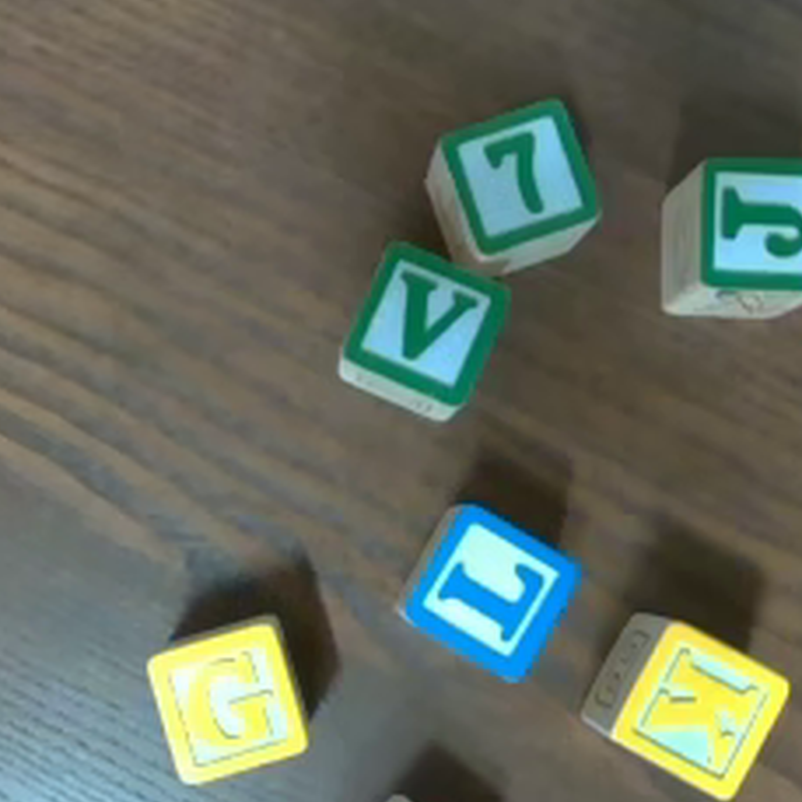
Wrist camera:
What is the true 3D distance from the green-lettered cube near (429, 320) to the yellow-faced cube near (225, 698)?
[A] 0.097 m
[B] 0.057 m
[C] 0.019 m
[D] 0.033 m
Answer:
[A] 0.097 m
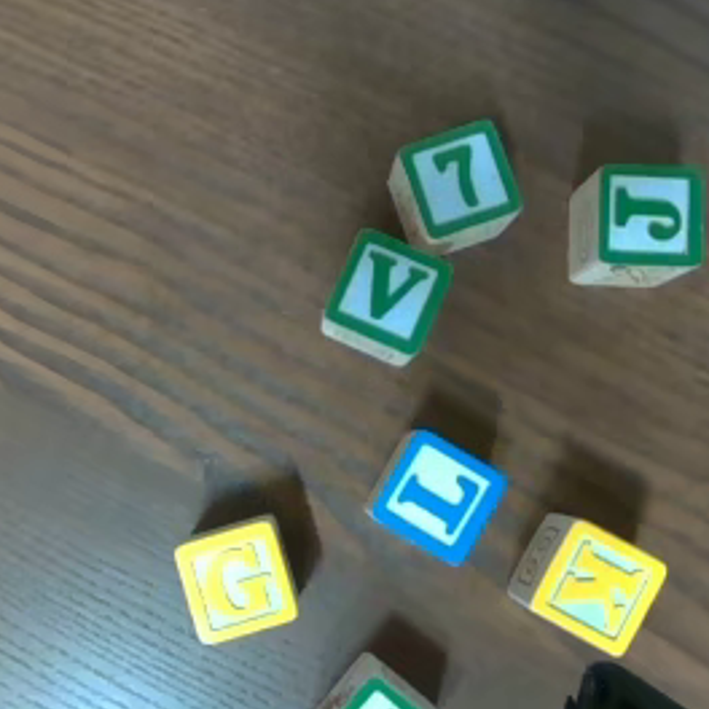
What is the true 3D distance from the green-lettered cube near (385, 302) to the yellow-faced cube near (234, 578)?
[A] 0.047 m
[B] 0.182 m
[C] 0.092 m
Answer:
[C] 0.092 m
